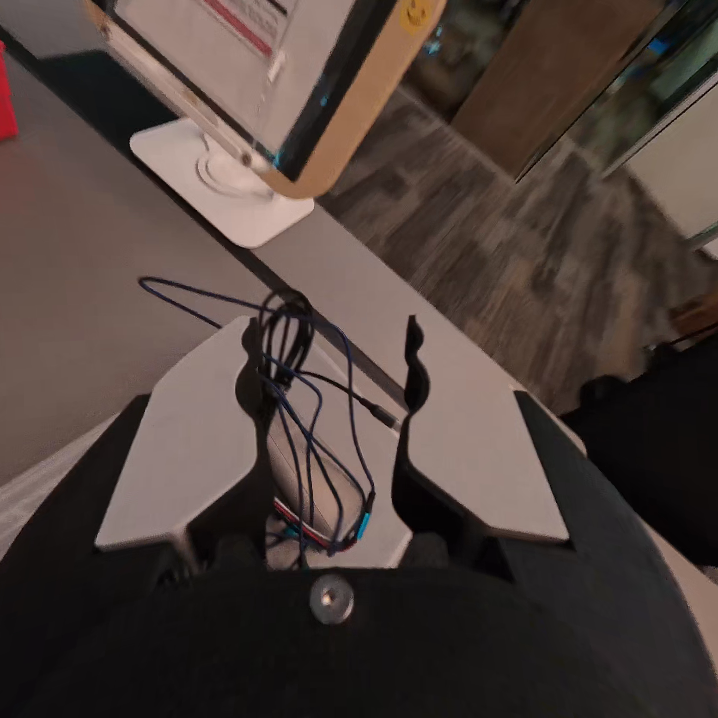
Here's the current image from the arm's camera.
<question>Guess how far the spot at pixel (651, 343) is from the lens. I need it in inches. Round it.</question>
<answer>90</answer>
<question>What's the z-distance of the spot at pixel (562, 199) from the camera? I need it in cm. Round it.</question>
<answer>268</answer>
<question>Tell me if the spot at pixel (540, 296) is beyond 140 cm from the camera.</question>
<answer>Yes.</answer>
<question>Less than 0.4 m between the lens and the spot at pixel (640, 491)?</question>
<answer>No.</answer>
